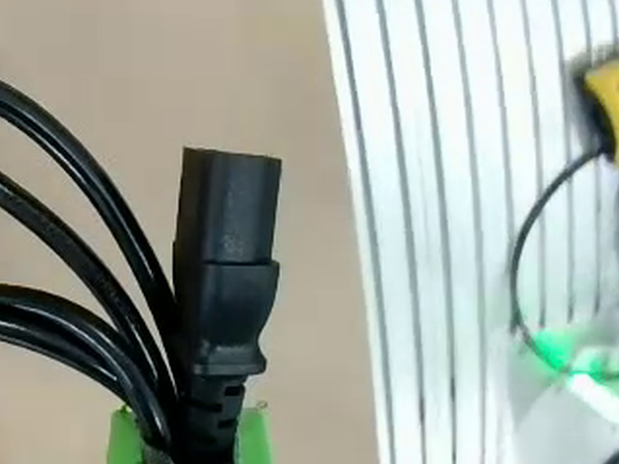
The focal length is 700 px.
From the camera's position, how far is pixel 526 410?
0.621 meters

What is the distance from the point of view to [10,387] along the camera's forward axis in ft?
1.232

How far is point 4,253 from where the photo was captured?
0.353m

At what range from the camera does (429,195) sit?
55.3 cm

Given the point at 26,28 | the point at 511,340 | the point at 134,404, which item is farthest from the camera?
the point at 511,340

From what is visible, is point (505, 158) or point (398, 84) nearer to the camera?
point (398, 84)

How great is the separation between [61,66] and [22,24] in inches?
1.19

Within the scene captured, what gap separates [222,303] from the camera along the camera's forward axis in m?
0.127

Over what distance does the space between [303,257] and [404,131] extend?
188 millimetres

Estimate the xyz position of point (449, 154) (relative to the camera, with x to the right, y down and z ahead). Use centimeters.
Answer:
(11.1, -6.1, 54.7)

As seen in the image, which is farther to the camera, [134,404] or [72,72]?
[72,72]

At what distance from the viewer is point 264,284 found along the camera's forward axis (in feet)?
0.423

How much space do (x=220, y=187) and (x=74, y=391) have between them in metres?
0.303

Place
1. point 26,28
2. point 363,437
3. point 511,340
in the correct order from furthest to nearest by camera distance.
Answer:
point 511,340 → point 363,437 → point 26,28

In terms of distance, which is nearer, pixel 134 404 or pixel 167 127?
pixel 134 404

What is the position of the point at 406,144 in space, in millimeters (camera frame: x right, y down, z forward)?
(75, -67, 537)

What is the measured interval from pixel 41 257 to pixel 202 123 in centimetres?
11.2

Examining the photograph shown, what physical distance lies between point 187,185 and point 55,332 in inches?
1.57

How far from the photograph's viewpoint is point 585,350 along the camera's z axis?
1.998 ft

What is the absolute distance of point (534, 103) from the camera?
553 millimetres

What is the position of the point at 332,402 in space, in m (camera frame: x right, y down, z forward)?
(0.016, 0.103, 0.419)

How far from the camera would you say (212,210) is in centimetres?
12.4

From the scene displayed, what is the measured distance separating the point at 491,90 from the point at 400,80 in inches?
3.09
